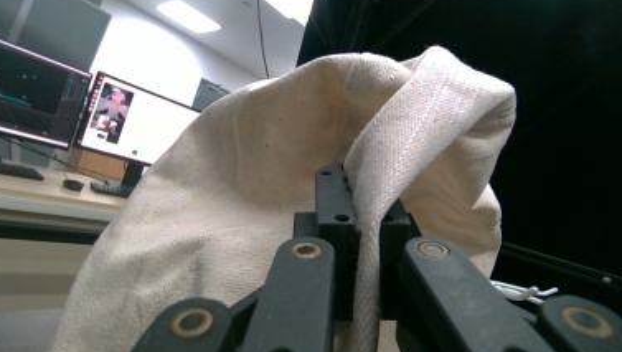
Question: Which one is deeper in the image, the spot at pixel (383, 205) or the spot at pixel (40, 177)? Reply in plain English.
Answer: The spot at pixel (40, 177) is the farther one.

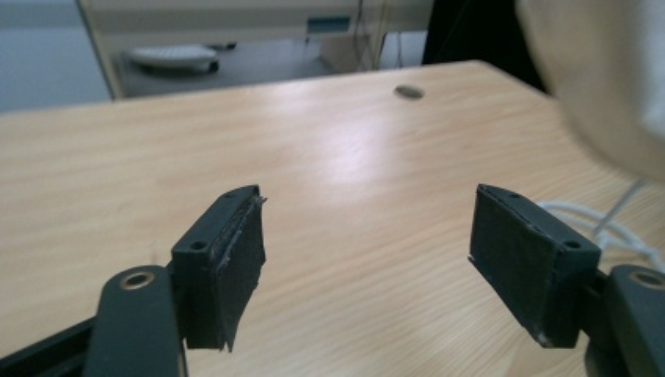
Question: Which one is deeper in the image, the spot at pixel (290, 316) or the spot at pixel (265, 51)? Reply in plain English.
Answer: The spot at pixel (265, 51) is the farther one.

